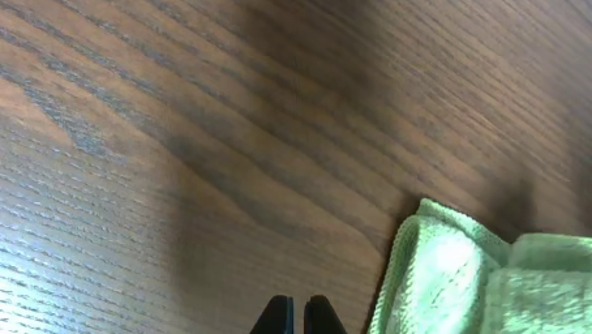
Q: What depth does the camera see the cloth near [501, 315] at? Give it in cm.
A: 17.9 centimeters.
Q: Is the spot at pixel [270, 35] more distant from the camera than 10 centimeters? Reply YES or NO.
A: YES.
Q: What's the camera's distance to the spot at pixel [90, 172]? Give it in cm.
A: 15.8 centimeters.
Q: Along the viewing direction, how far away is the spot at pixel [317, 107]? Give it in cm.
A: 19.3 centimeters.
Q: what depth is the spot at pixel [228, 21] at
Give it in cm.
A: 17.9 centimeters.
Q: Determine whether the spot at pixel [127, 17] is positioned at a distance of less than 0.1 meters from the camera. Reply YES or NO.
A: NO.
